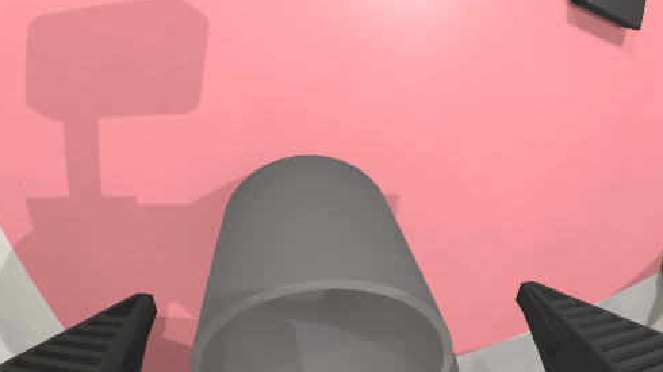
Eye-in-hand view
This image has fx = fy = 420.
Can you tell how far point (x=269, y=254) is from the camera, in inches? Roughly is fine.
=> roughly 5 inches
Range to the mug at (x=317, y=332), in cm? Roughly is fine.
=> roughly 19 centimetres
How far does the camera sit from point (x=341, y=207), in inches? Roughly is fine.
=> roughly 5 inches
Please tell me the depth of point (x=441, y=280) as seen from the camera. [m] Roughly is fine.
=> roughly 0.22 metres
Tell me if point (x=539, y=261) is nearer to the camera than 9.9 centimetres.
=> no
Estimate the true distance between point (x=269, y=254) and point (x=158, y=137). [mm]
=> roughly 90 millimetres
